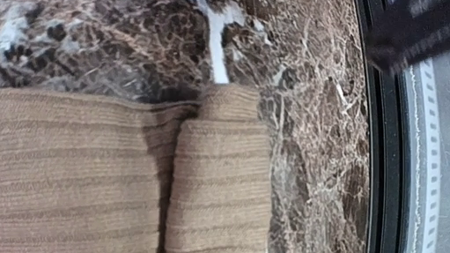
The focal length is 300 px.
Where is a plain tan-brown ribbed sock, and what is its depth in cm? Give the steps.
Position in the image: (219, 212)
Opposite edges: (167, 220), (267, 233)
Size in the image = sqrt((267 - 167)^2 + (233 - 220)^2) = 101 px
Actual size ≈ 2.7 cm
Distance from the camera = focal length * actual size / size in the image = 300 * 2.7 / 101 = 8.0 cm
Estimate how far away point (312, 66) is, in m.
0.129
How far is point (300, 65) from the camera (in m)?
0.125
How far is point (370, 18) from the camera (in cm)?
16.2
